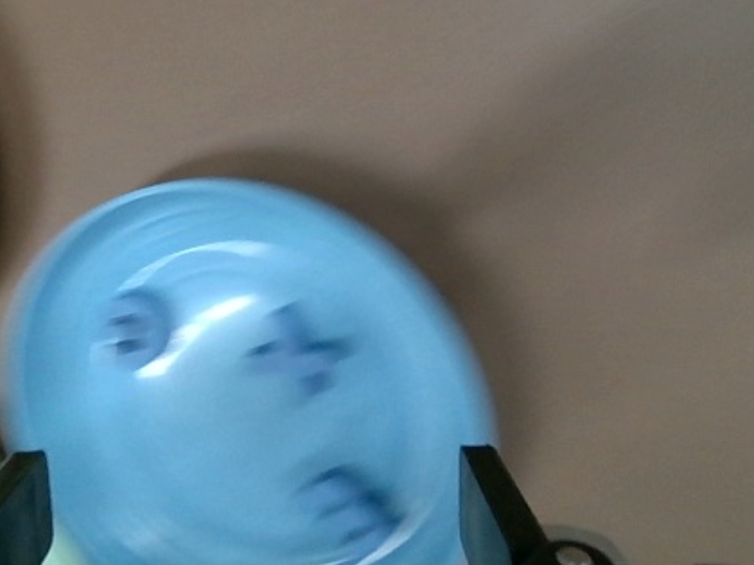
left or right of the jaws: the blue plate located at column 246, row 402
Left.
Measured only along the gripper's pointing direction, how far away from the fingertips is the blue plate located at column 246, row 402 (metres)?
0.114 metres.
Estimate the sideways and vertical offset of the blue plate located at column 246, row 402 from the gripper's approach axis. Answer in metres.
Left: 0.011 metres, then down: 0.034 metres.
